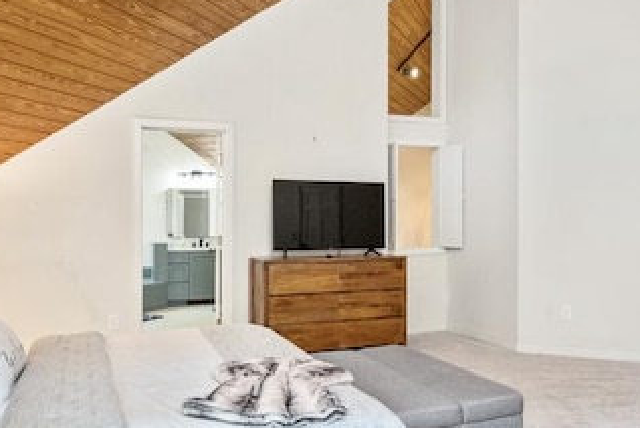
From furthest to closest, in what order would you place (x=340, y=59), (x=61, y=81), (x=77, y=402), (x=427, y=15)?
(x=427, y=15) → (x=340, y=59) → (x=61, y=81) → (x=77, y=402)

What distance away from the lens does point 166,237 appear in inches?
324

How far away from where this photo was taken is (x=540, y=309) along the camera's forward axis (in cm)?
471

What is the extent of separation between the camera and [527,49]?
15.7 feet

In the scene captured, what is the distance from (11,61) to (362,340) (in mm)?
3241

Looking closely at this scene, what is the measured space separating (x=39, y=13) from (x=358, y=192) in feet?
9.19

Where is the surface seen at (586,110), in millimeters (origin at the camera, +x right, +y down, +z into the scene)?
(2250, -870, 4615)

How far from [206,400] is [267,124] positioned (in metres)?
3.41

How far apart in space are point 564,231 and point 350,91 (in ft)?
7.53

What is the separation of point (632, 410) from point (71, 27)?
4.21m

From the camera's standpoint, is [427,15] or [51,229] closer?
[51,229]

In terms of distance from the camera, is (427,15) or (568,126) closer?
(568,126)

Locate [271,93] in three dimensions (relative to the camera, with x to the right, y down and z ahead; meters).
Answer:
(-0.42, -1.06, 5.01)

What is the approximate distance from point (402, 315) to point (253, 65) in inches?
100

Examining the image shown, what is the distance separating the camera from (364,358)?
3.06m

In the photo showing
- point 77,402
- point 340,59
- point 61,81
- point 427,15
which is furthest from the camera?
point 427,15

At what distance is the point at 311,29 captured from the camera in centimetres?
515

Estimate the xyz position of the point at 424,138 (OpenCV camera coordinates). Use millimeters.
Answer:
(1106, -781, 5779)

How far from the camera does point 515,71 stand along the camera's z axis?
4854mm

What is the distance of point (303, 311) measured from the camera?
454 cm

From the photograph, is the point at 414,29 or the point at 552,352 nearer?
the point at 552,352

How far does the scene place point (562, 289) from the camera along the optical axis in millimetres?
4659

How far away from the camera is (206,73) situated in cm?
480
